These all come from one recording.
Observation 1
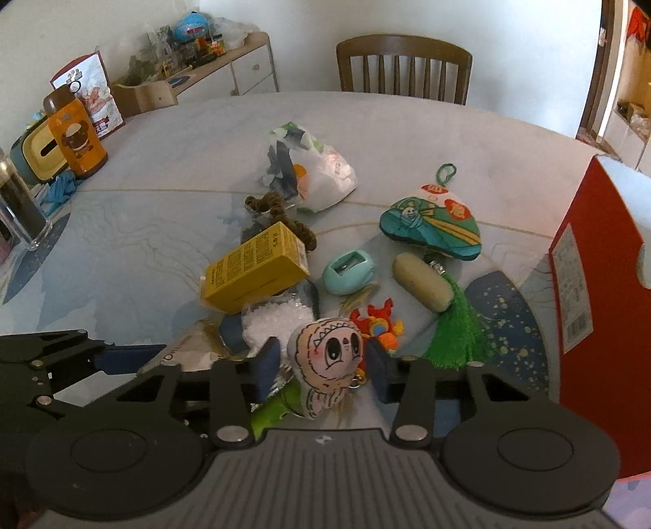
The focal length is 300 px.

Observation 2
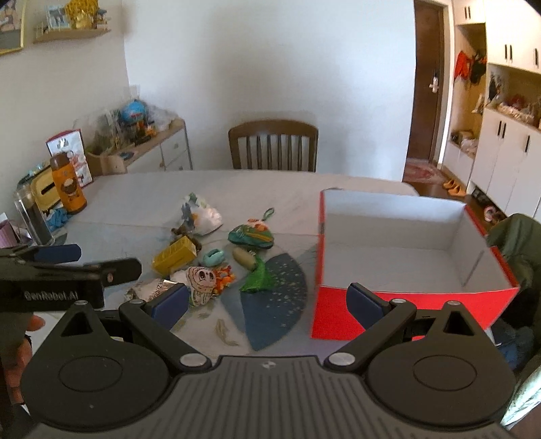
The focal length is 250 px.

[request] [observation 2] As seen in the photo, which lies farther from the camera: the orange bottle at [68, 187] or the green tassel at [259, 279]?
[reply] the orange bottle
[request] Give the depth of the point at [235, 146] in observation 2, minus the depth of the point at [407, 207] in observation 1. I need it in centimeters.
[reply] 103.1 cm
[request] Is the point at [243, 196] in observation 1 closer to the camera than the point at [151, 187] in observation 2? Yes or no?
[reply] yes
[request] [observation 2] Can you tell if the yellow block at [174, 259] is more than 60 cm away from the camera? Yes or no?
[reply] no
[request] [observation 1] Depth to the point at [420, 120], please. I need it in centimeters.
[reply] around 39.0 cm
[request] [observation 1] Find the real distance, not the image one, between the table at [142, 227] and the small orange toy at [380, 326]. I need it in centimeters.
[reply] around 28.9 cm
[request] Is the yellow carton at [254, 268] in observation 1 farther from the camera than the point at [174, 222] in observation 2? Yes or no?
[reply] no
